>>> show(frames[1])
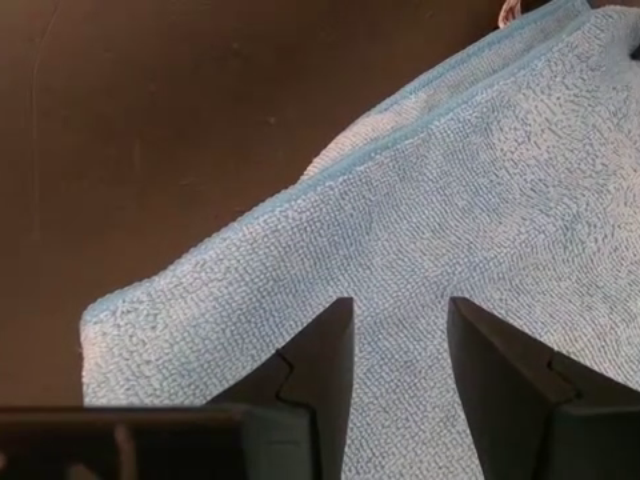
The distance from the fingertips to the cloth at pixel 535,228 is 3.8 inches.
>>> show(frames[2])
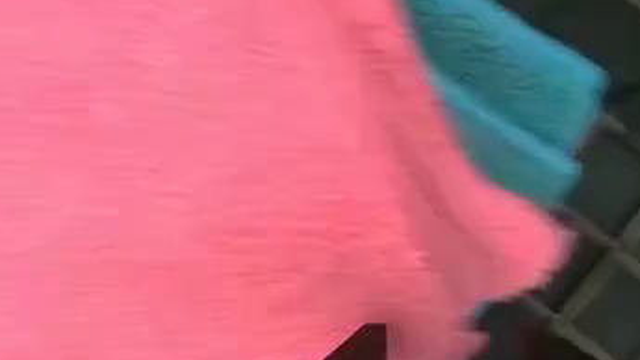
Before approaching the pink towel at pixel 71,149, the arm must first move 2.8 inches left and 1.3 inches up.
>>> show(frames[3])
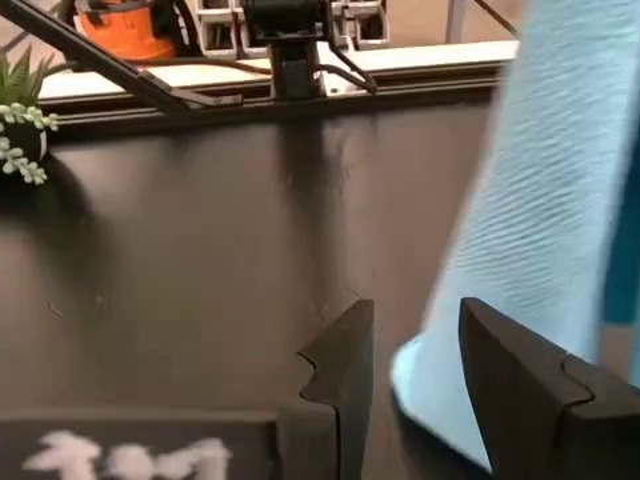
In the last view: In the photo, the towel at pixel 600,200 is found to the right of the gripper.
